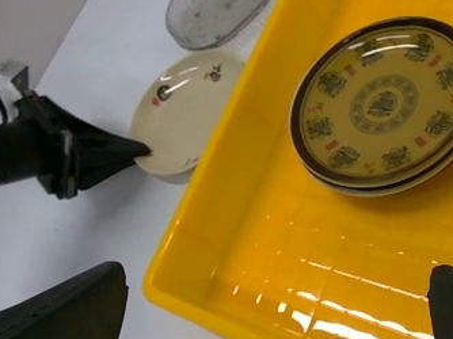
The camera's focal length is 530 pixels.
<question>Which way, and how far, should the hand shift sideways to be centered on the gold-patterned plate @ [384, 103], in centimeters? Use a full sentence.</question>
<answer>Laterally, the gold-patterned plate @ [384, 103] lies away from the gripper tips by 7.3 cm right.</answer>
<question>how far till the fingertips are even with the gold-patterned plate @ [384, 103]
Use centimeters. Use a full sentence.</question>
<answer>Measured along the approach axis, the fingertips are short of the gold-patterned plate @ [384, 103] by 24.6 cm.</answer>
